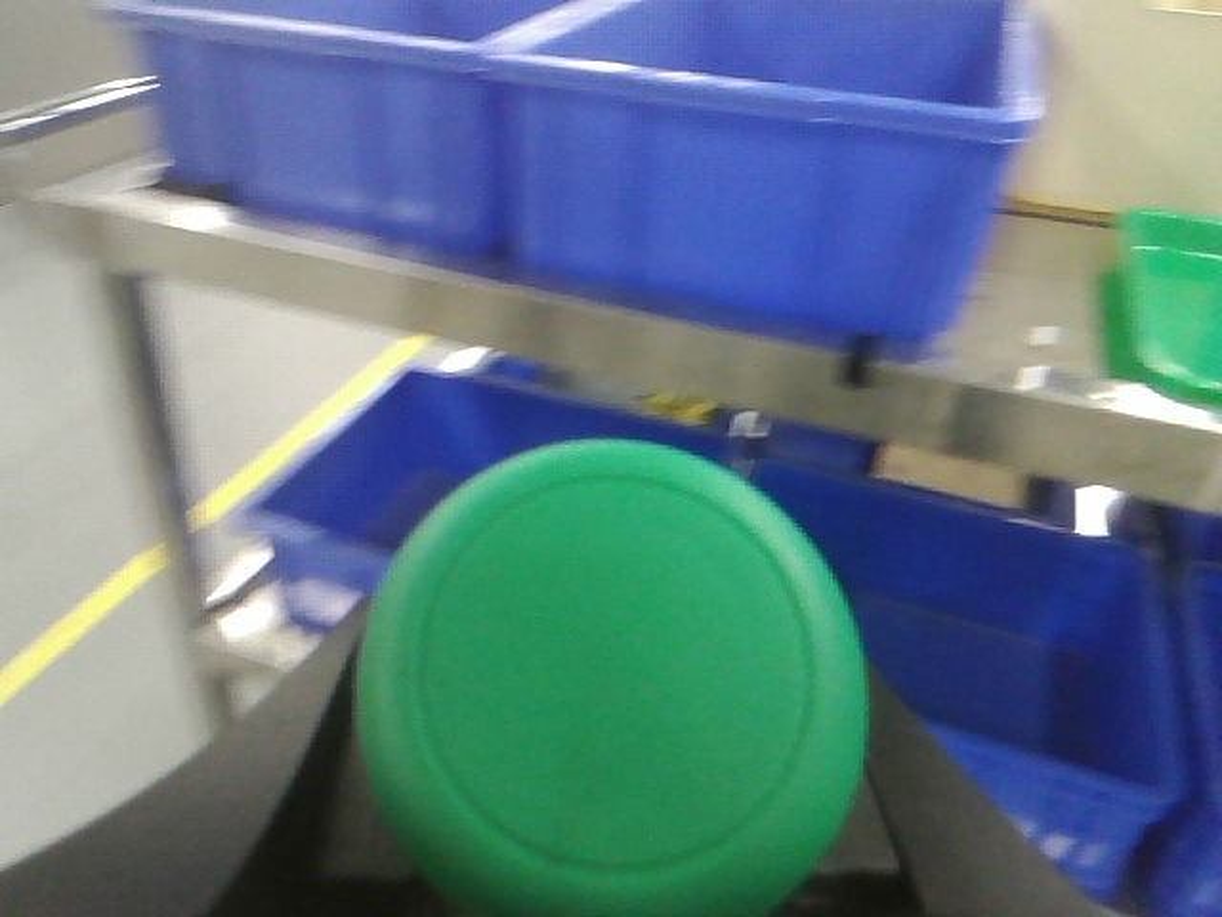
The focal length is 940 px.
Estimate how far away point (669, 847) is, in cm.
7.2
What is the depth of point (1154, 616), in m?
0.930
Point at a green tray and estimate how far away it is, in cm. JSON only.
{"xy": [1169, 287], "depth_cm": 75.3}
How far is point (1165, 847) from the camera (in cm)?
78.0
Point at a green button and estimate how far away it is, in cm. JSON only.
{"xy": [611, 679], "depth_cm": 7.8}
